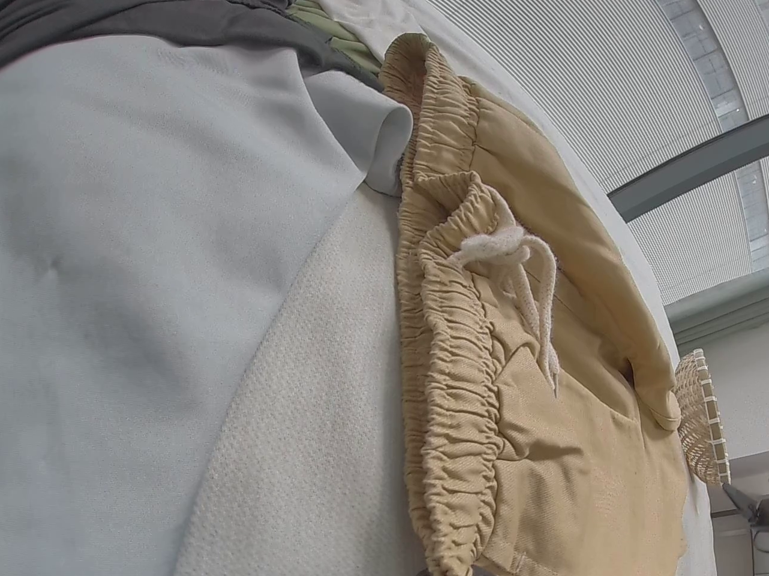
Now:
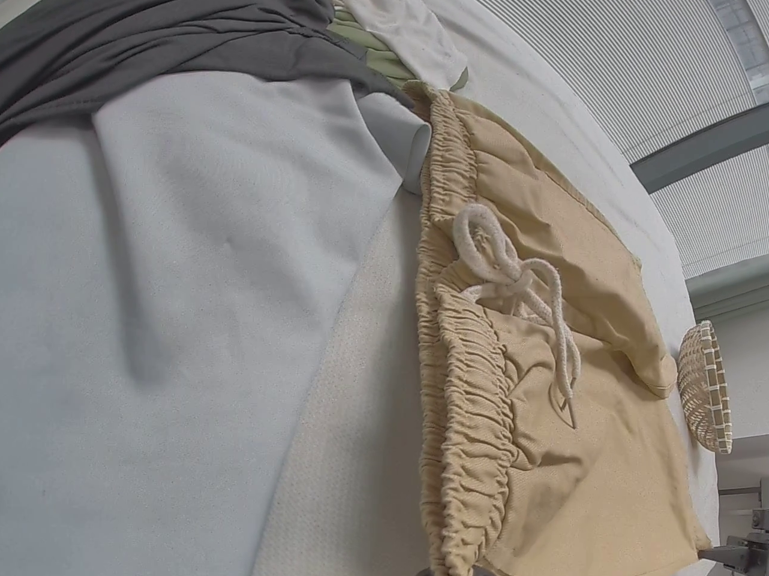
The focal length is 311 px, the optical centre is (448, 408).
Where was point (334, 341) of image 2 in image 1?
[243, 427]
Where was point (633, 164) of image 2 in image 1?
[607, 194]
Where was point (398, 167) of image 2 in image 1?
[359, 161]
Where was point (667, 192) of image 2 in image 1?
[637, 223]
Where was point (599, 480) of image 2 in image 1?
[623, 560]
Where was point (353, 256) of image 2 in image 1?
[281, 284]
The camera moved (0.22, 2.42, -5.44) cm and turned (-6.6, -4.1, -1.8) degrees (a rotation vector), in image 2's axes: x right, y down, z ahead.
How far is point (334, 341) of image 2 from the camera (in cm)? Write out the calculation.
Match in image 1: (243, 427)
Lens distortion: too large to triangulate
Depth by eye ≈ 12.9 cm
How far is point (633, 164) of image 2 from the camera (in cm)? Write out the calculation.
Match in image 1: (607, 194)
Lens distortion: too large to triangulate
Depth by eye ≈ 102.5 cm
